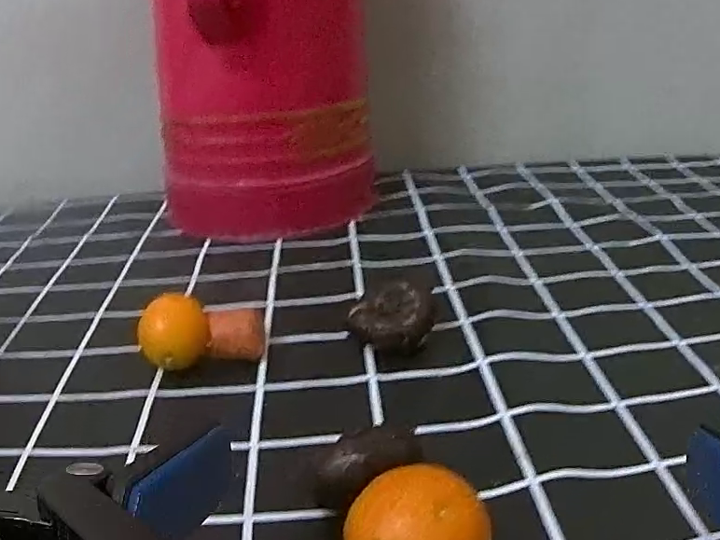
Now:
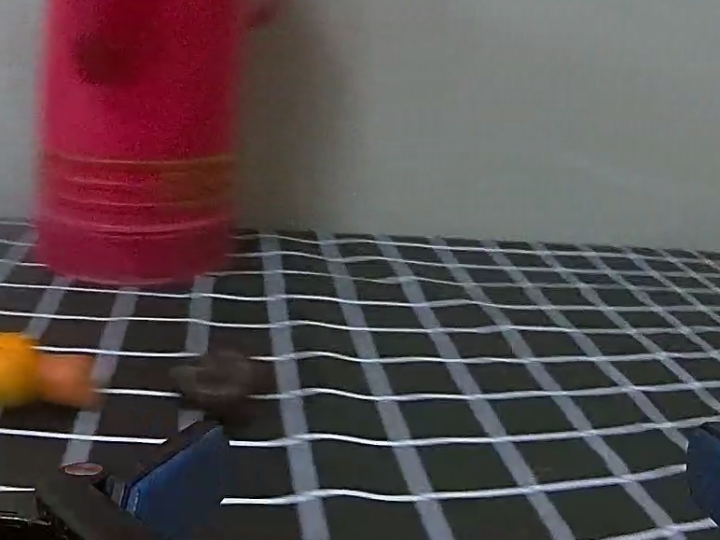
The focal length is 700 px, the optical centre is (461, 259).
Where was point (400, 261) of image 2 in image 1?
[541, 186]
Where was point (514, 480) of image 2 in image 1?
[700, 379]
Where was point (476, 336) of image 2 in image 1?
[633, 249]
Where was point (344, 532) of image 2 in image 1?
[546, 445]
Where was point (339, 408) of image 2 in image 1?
[515, 328]
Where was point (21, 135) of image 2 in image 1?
[139, 113]
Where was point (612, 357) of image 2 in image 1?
out of view
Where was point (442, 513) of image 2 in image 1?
[638, 417]
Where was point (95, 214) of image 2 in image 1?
[234, 174]
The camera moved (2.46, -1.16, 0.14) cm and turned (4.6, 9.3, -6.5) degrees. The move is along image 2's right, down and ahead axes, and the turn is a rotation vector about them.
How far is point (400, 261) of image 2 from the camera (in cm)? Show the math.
Same point in image 1: (541, 186)
Lens distortion: small
Without the rotation = (541, 186) rotated by (-4.6, -9.3, 6.5) degrees = (432, 246)
Shift in x = 432 - 400 = 32 px
Pixels from centre = 432 - 461 = -29 px
Depth = (focal length * move right - pixels from centre * move ahead) / shift = (700 * 2.46 - (-29) * 0.14) / 32 = (1722 - (-4.06)) / 32 = 1726.06 / 32 = 53.9 cm
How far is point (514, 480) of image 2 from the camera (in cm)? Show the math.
Same point in image 1: (700, 379)
Lens distortion: too large to triangulate
Depth ≈ 28.5 cm
